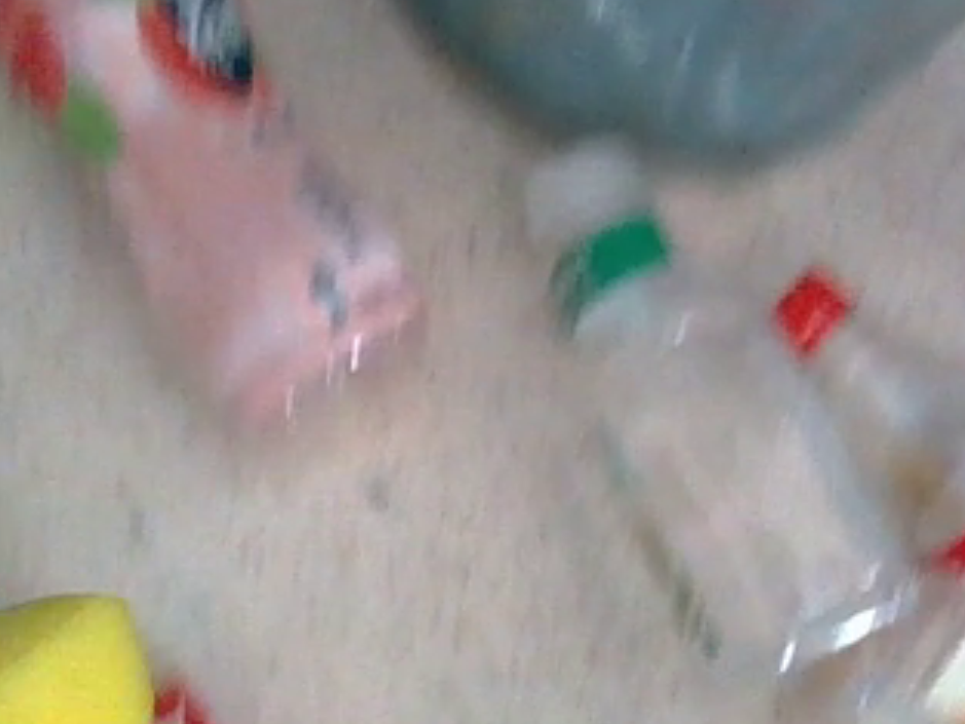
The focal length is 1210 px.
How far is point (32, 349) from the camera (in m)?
0.33
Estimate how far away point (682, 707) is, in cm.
34.4
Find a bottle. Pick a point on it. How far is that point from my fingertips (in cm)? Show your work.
Where the fingertips would meet: pixel (676, 666), depth ≈ 9.3 cm
Bottle: pixel (778, 559), depth ≈ 31.1 cm
Forward = object depth - fingertip depth = 31.1 - 9.3 = 21.8 cm
Right of the fingertips ≈ 2.9 cm
Down from the fingertips ≈ 5.2 cm
Distance = √(forward² + right² + down²) = √(21.8² + 2.9² + 5.2²) = 22.6 cm
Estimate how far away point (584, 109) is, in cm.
38.5
